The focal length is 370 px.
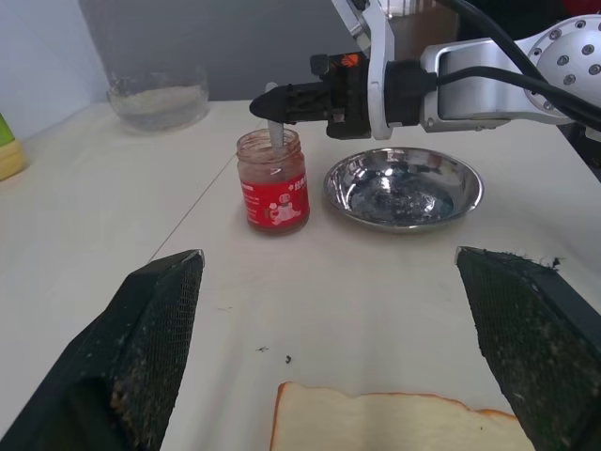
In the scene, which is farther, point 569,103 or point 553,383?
point 569,103

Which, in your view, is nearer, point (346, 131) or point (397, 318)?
point (397, 318)

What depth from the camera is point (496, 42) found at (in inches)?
8.20

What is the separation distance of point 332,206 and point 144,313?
0.30 meters

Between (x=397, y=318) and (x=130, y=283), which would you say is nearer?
(x=130, y=283)

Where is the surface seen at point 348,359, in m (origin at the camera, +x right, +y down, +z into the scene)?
(0.029, 0.079, 0.219)

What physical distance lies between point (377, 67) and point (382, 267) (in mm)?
143

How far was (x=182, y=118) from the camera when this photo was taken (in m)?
0.58

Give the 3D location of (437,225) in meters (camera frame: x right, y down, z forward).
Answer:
(0.107, -0.002, 0.290)

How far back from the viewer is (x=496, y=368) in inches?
3.21

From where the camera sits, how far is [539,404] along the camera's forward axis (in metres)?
0.07

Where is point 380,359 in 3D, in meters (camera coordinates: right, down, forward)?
(0.047, 0.078, 0.218)

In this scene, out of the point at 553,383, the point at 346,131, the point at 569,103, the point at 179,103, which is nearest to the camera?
the point at 553,383

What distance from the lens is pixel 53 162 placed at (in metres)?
0.50

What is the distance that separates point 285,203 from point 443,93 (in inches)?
5.60

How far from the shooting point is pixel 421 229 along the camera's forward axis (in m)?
0.30

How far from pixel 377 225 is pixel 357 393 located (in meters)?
0.14

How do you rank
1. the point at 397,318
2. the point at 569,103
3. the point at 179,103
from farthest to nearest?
1. the point at 179,103
2. the point at 397,318
3. the point at 569,103

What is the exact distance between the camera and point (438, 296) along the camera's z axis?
10.00 inches

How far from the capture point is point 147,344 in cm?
6.5

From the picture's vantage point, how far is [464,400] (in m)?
0.19

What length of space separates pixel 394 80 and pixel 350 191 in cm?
13.8

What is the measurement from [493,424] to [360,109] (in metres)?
0.20
